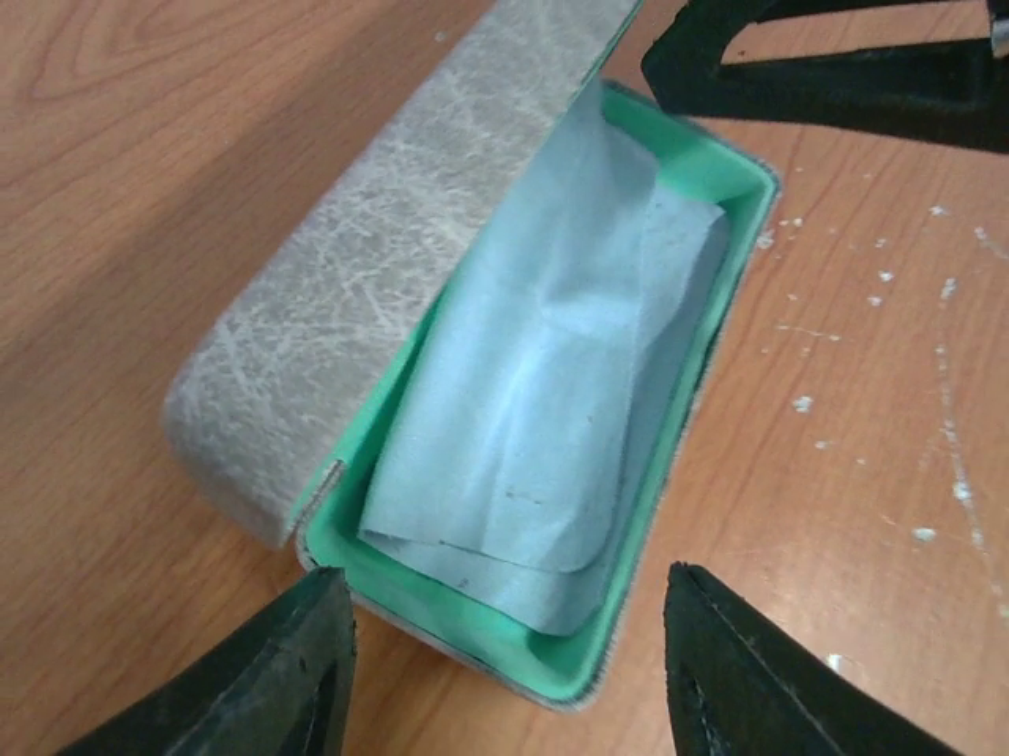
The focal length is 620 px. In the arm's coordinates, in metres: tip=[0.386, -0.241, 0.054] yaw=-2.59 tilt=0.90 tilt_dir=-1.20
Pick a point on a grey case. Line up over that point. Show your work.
Grey case: pixel (459, 635)
Spot straight below the gripper: (473, 620)
Offset right in the picture ≈ -0.003 m
Offset up in the picture ≈ -0.003 m
Picture right, in the arm's axes = (cos(yaw), sin(yaw)) = (cos(-2.59), sin(-2.59)) = (-0.852, -0.524)
Picture up, in the arm's axes = (-sin(yaw), cos(yaw)) = (0.524, -0.852)
Move = offset right × picture right + offset up × picture up = -0.003 × (-0.852, -0.524) + (-0.003) × (0.524, -0.852) = (0.001, 0.004) m
New position = tip + move = (0.386, -0.241) + (0.001, 0.004) = (0.387, -0.237) m
Distance to move = √(0.001² + 0.004²) = 0.004 m
Lined up to begin with (within 0.02 m)? 0.004 < 0.02, so yes
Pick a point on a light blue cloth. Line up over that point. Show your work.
Light blue cloth: pixel (536, 410)
Spot straight below the gripper: (473, 620)
Offset right in the picture ≈ 0.015 m
Offset up in the picture ≈ 0.048 m
Picture right, in the arm's axes = (cos(yaw), sin(yaw)) = (cos(-2.59), sin(-2.59)) = (-0.852, -0.524)
Picture up, in the arm's axes = (-sin(yaw), cos(yaw)) = (0.524, -0.852)
Move = offset right × picture right + offset up × picture up = 0.015 × (-0.852, -0.524) + 0.048 × (0.524, -0.852) = (0.012, -0.049) m
New position = tip + move = (0.386, -0.241) + (0.012, -0.049) = (0.398, -0.290) m
Distance to move = √(0.012² + (-0.049)²) = 0.050 m
Lined up to begin with (within 0.02 m)? 0.050 ≥ 0.02, so no
